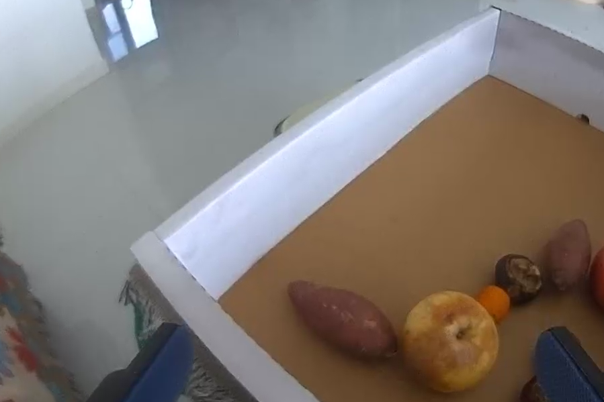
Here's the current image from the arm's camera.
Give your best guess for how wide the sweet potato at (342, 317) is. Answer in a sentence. The width across the sweet potato at (342, 317) works out to 4.0 cm.
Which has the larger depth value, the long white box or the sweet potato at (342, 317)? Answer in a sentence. Between the long white box and the sweet potato at (342, 317), the more distant from the lens is the long white box.
